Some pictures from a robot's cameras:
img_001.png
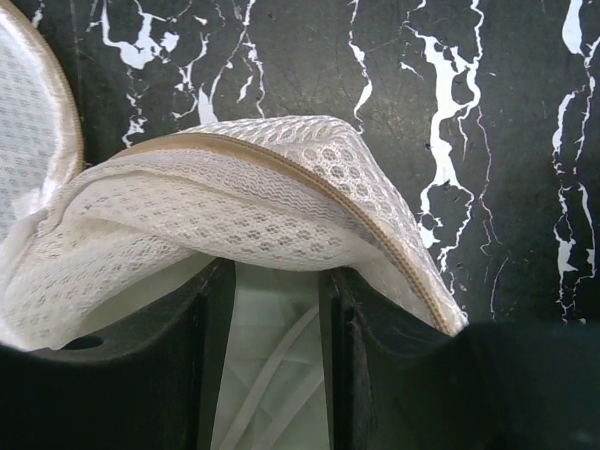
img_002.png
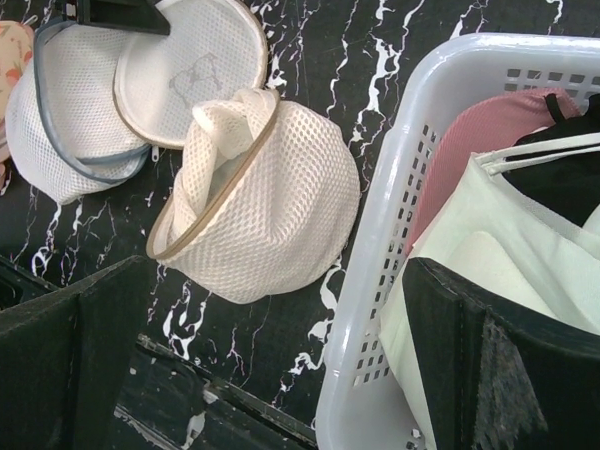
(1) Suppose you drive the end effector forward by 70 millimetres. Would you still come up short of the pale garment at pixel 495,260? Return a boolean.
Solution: False
